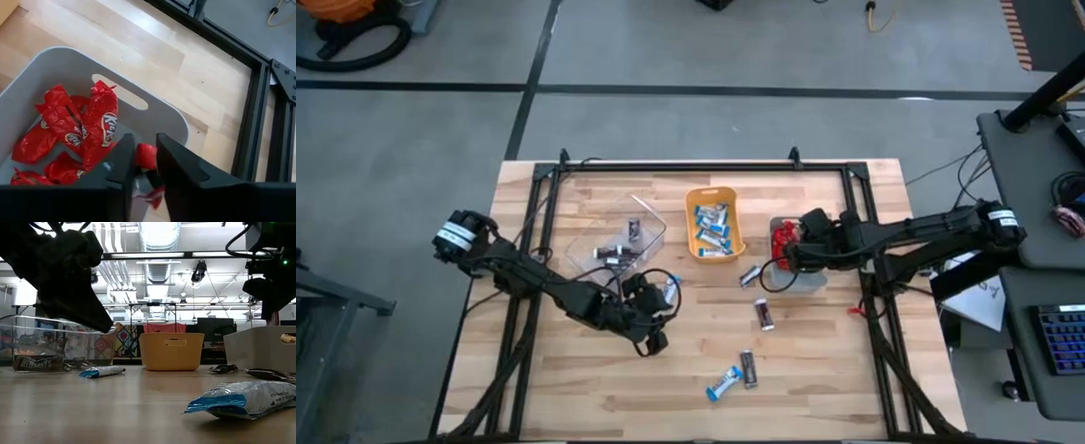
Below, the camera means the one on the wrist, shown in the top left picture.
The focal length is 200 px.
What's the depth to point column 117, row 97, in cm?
18 cm from the camera.

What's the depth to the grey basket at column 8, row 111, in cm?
14 cm from the camera.

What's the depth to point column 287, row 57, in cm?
187 cm from the camera.

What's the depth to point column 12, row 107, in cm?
15 cm from the camera.

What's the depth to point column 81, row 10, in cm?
27 cm from the camera.

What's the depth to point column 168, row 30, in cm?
31 cm from the camera.

